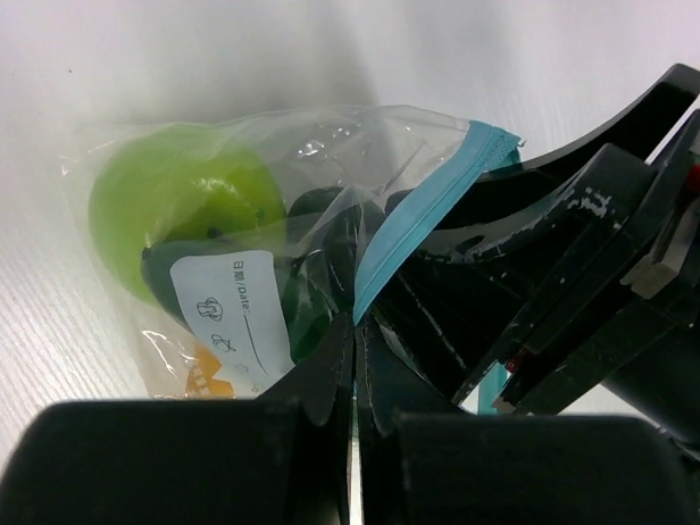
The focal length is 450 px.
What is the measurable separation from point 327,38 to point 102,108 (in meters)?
0.120

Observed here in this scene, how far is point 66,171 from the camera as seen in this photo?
0.218 m

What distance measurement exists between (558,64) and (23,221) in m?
0.315

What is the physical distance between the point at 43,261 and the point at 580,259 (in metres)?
0.239

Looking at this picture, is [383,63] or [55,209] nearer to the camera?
[55,209]

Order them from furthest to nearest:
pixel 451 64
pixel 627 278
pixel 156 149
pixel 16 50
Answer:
1. pixel 451 64
2. pixel 16 50
3. pixel 156 149
4. pixel 627 278

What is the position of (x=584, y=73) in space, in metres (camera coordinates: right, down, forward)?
(0.150, -0.121, 0.282)

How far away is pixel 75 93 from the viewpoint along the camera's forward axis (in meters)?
0.214

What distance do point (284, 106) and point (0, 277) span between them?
0.167m

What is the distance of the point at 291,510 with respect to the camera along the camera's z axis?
37mm

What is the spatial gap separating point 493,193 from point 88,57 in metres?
0.199

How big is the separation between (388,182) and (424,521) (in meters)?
0.240

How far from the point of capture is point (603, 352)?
108mm

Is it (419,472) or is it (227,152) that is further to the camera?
(227,152)

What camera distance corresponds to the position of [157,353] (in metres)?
0.243

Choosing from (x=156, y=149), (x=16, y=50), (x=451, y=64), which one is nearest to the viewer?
(x=156, y=149)

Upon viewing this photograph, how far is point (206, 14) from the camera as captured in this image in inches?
8.76

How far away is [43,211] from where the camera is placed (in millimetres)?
218

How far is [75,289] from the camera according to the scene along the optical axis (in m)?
0.227

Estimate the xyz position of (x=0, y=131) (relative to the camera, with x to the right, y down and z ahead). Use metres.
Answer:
(-0.165, -0.062, 0.208)

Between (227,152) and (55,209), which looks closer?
(227,152)

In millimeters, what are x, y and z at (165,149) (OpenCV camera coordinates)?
(-73, -45, 176)

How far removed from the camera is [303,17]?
23.4 centimetres
